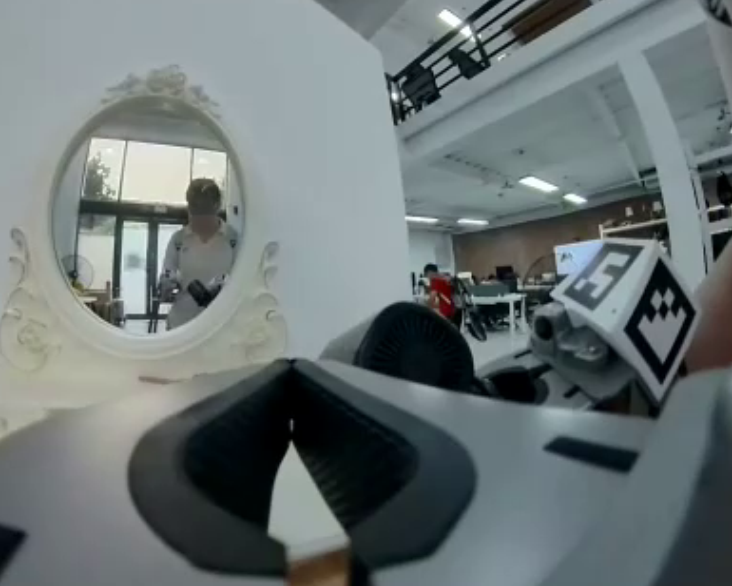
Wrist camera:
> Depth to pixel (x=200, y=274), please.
577 millimetres
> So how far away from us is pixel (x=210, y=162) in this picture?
560 millimetres
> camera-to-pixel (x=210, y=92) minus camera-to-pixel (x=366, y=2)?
-2492 millimetres
